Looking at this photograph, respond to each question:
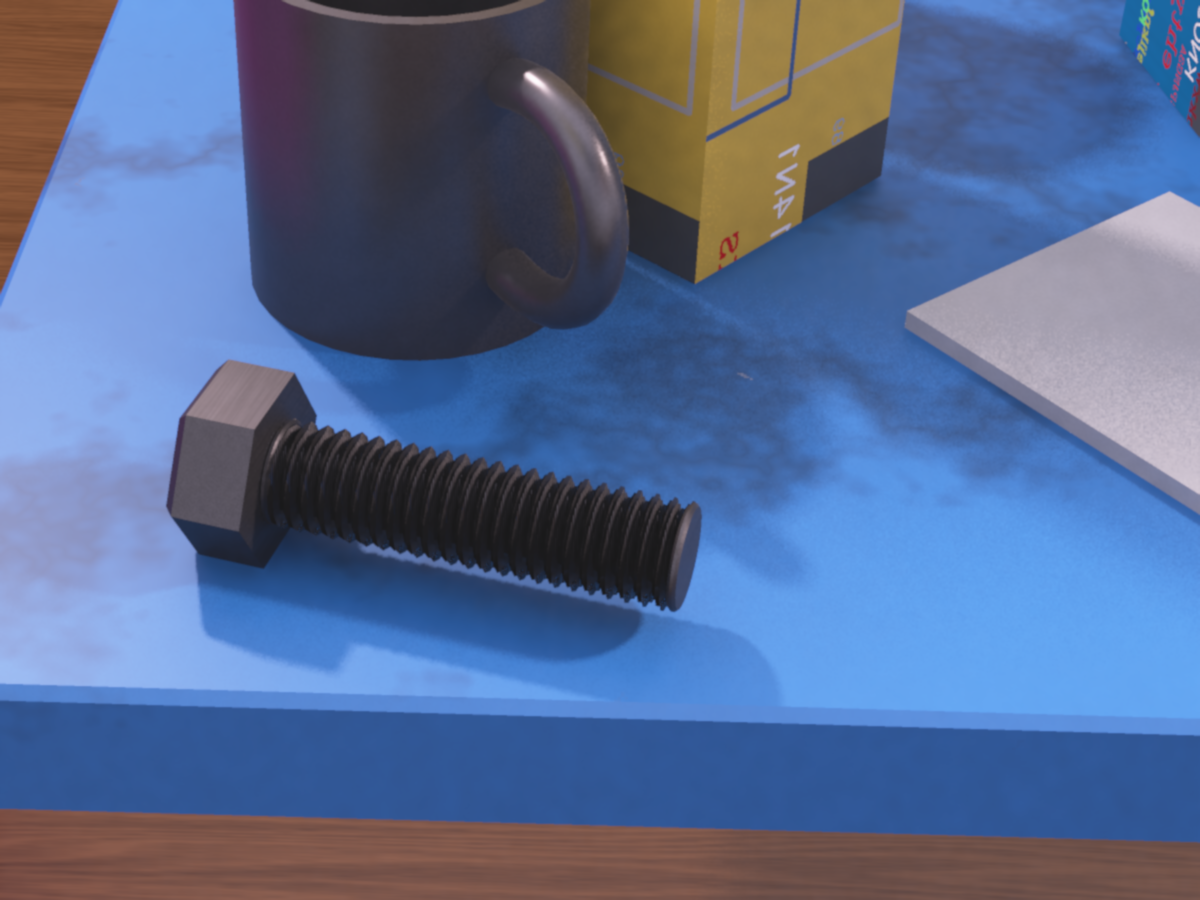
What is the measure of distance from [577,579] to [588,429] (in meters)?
0.06

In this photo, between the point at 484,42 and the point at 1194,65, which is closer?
the point at 484,42

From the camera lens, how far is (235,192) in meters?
0.50

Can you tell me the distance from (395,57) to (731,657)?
5.03 inches

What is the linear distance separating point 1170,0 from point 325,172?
23.8 centimetres

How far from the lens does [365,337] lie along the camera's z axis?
0.45 meters

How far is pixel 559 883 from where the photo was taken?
4.283 ft

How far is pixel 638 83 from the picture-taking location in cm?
46.1

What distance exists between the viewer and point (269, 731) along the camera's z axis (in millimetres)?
373

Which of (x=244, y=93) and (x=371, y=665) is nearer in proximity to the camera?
(x=371, y=665)

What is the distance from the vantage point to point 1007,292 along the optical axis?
0.47 metres

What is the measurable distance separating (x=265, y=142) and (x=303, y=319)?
0.04 m

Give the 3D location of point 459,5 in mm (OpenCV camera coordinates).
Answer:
(-30, -96, 475)

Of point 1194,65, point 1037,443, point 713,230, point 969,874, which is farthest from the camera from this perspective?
point 969,874

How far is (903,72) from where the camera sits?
22.12 inches

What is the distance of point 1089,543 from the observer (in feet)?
1.35

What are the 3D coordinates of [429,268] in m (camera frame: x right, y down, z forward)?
(-0.034, -0.036, 0.437)
